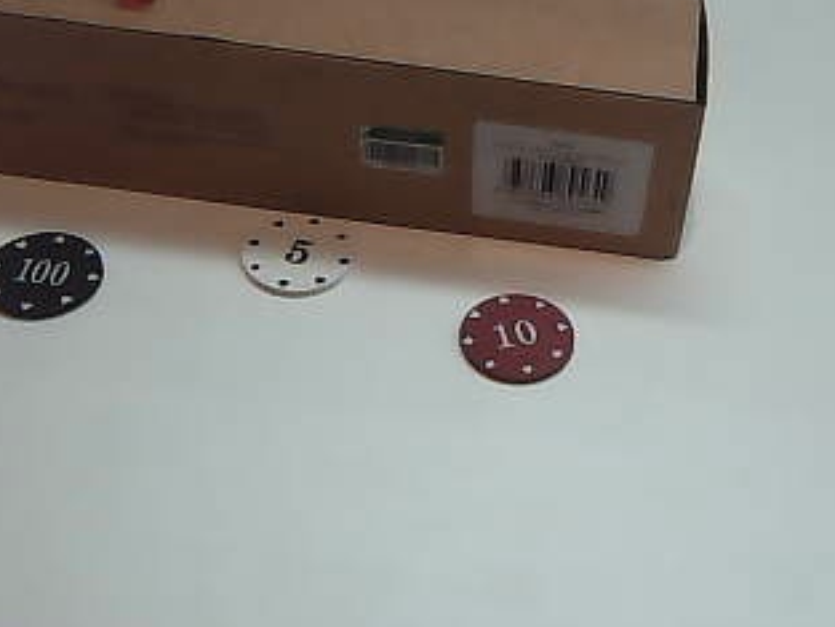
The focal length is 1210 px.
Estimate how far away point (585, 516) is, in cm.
36.4
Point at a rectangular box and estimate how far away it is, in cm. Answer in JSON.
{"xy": [313, 78], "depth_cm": 39.4}
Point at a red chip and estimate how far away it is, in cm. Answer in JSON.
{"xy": [516, 337], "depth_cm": 40.5}
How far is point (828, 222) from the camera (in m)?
0.456
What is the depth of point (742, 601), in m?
0.349
